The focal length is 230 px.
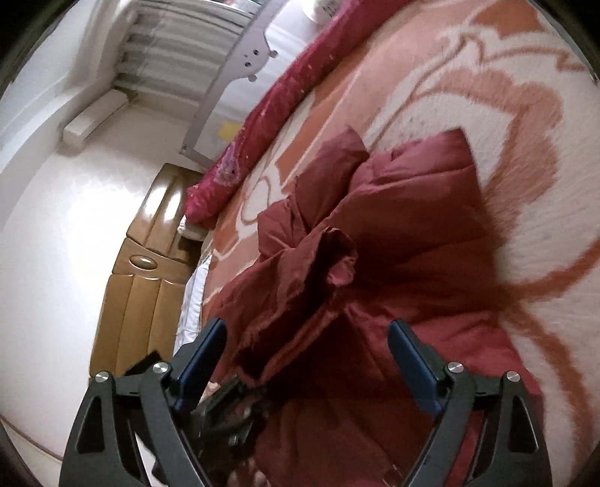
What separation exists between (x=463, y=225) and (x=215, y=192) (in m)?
1.14

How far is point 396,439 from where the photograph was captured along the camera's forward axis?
0.11m

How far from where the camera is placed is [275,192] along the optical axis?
580 millimetres

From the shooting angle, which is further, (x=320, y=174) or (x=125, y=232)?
(x=125, y=232)

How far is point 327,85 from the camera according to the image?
54.7 centimetres

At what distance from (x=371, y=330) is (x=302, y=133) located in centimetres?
57.4

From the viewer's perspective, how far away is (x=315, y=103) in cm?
57.5

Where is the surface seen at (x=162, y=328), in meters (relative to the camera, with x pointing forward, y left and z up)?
(1.066, 0.788, -0.393)

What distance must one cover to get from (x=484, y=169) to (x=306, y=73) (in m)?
0.73

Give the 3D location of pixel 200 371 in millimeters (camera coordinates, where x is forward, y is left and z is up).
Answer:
(79, 42, -46)

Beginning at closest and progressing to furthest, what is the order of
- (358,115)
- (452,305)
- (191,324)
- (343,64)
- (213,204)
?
1. (452,305)
2. (358,115)
3. (343,64)
4. (191,324)
5. (213,204)

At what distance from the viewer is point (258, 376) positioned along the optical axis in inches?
7.68

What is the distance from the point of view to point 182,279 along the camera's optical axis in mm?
1247

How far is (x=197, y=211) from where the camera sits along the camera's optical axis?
1.18m

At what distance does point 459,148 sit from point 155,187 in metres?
1.83

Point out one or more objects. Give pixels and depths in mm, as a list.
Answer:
- jacket (405, 232): 138 mm
- grey bed rail (240, 75): 1033 mm
- wooden nightstand (146, 270): 1150 mm

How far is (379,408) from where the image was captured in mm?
132

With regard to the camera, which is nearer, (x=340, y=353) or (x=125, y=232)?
(x=340, y=353)
